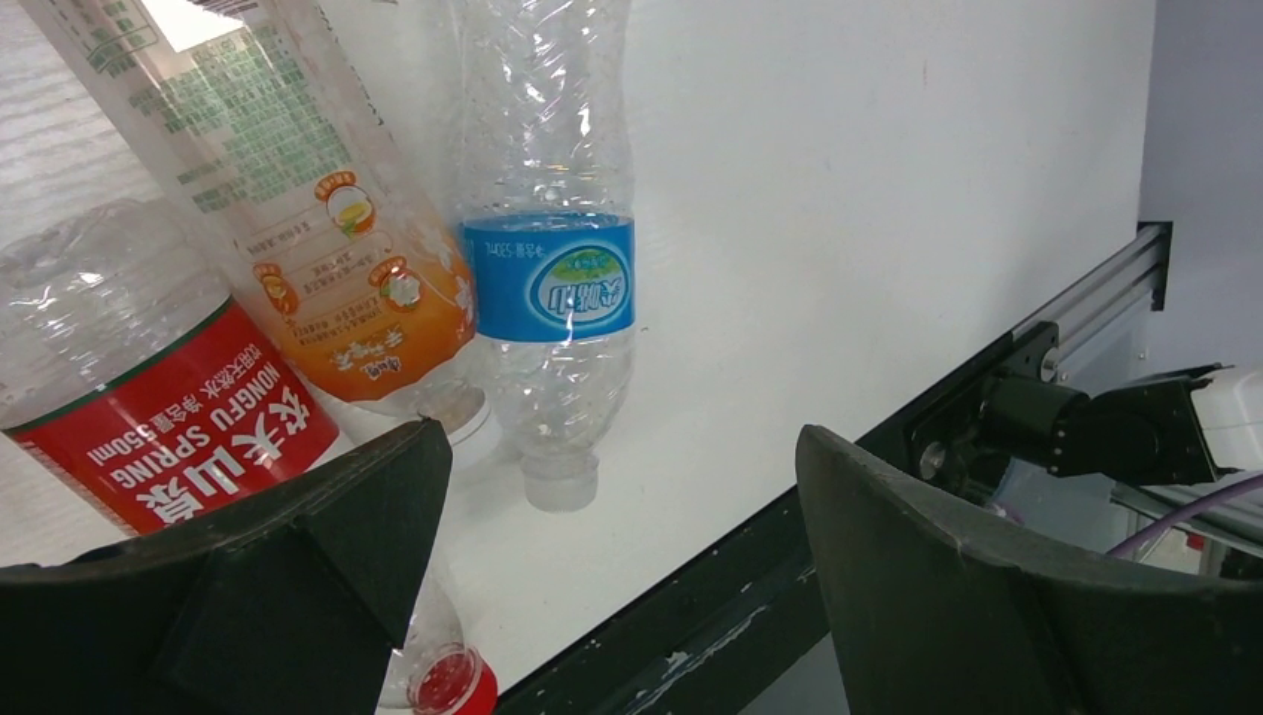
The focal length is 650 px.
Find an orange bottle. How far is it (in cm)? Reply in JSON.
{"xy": [350, 297], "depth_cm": 18.2}
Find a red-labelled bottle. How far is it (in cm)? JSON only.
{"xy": [166, 410], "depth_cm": 16.8}
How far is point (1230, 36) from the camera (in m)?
0.526
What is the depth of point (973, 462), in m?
0.520
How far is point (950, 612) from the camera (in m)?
0.074
